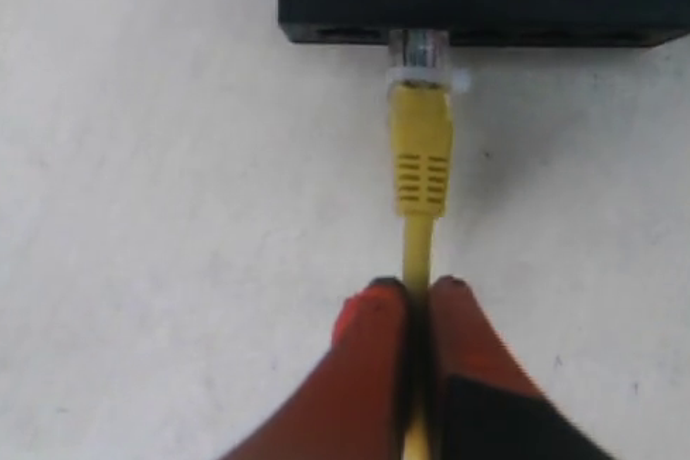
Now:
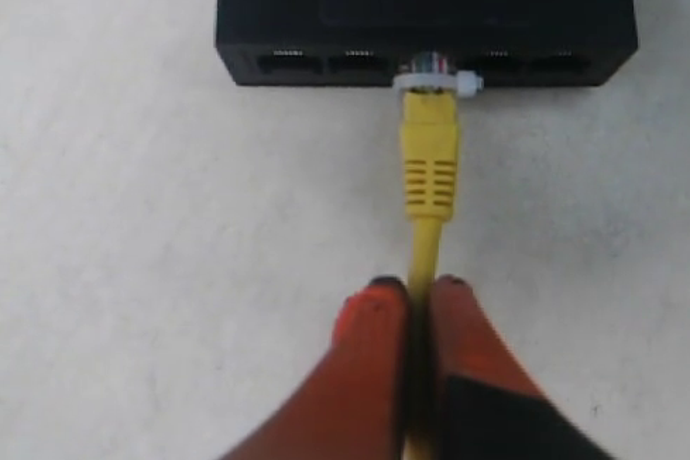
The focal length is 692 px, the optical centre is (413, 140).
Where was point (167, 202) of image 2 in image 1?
[206, 208]
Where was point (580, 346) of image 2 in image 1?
[630, 327]
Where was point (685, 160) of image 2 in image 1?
out of view
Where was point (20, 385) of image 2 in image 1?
[83, 396]
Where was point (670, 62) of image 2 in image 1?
out of view
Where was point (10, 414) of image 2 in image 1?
[77, 423]
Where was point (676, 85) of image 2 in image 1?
out of view
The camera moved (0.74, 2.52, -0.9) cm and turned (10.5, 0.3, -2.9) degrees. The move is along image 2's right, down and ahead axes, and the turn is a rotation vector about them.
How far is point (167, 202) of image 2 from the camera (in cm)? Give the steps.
In image 1: (206, 208)
Lens distortion: small
Corrected for the turn = (206, 208) rotated by (-10.5, -0.3, 2.9) degrees = (188, 329)
Parallax in y = 329 - 202 = 127 px
Pixels from centre = 329 - 140 = 189 px
Depth = (focal length * move down - pixels from centre * move ahead) / parallax = (692 * 2.52 - 189 * (-0.9)) / 127 = (1743.84 - (-170.1)) / 127 = 1913.94 / 127 = 15.1 cm
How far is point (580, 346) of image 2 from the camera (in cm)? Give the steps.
In image 1: (630, 327)
Lens distortion: small
Corrected for the turn = (630, 327) rotated by (-10.5, -0.3, 2.9) degrees = (628, 483)
Parallax in y = 483 - 346 = 137 px
Pixels from centre = 483 - 140 = 343 px
Depth = (focal length * move down - pixels from centre * move ahead) / parallax = (692 * 2.52 - 343 * (-0.9)) / 137 = (1743.84 - (-308.7)) / 137 = 2052.54 / 137 = 15.0 cm
